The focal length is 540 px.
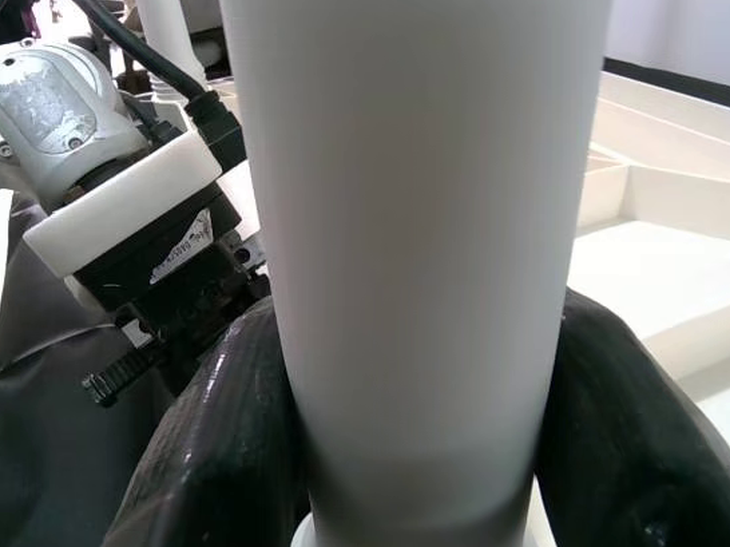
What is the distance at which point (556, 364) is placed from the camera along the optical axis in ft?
0.219

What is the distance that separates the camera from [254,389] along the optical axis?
0.063 m

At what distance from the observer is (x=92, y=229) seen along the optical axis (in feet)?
0.431

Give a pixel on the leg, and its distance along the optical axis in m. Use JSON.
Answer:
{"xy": [416, 209], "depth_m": 0.051}

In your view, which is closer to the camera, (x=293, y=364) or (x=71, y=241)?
(x=293, y=364)

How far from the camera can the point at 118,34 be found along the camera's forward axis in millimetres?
175

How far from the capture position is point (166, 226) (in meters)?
0.139

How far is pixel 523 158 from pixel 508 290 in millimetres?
13

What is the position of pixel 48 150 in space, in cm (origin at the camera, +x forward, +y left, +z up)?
(18.5, 10.9, 4.3)

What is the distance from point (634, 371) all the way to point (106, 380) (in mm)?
160

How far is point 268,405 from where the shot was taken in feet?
0.204

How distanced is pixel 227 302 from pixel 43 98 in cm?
10.0

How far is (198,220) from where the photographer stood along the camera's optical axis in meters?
0.143

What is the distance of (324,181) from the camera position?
5.1 centimetres

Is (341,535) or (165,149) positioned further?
(165,149)

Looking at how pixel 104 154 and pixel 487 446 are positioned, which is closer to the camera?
pixel 487 446

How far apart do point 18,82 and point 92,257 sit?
0.102m

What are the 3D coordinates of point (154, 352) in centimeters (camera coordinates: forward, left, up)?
(17.7, 6.9, -2.6)
